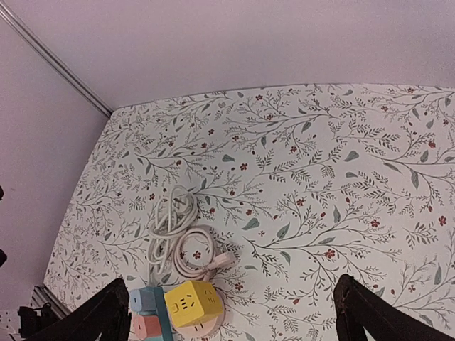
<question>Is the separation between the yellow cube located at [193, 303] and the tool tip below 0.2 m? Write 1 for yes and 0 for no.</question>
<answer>0</answer>
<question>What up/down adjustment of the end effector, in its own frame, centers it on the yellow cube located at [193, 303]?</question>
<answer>down by 0.216 m</answer>
